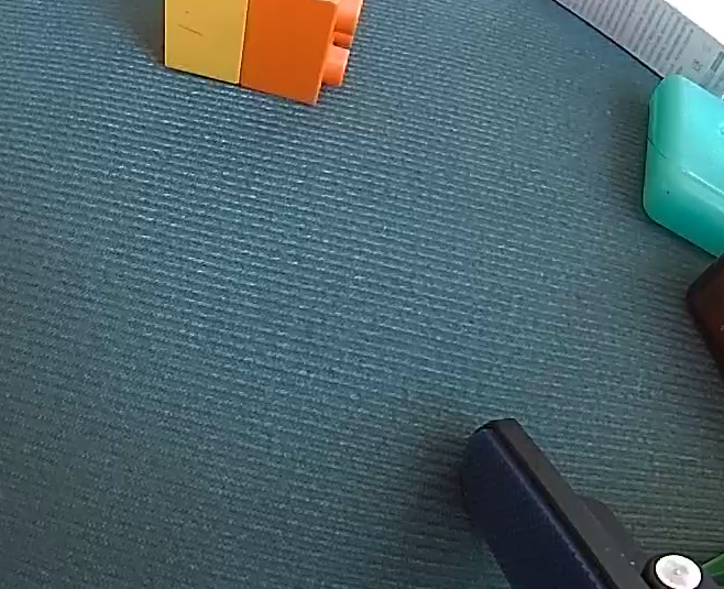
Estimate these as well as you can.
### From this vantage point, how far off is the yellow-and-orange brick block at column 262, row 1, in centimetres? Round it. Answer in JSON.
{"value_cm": 14}

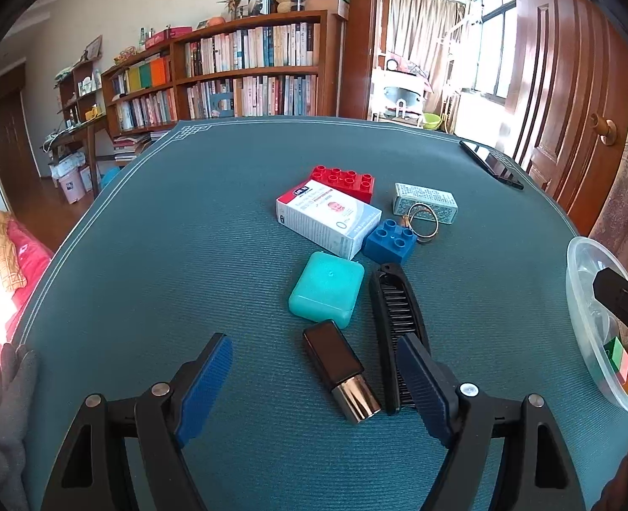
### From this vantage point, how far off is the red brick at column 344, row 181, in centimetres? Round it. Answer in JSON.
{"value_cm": 24}

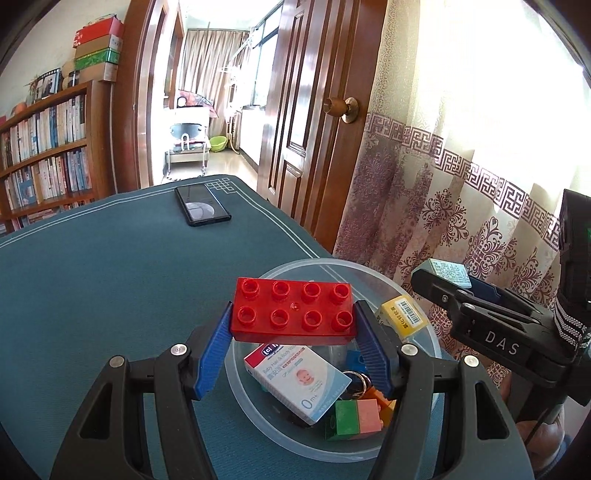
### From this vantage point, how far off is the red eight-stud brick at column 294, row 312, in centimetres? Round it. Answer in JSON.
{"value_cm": 11}

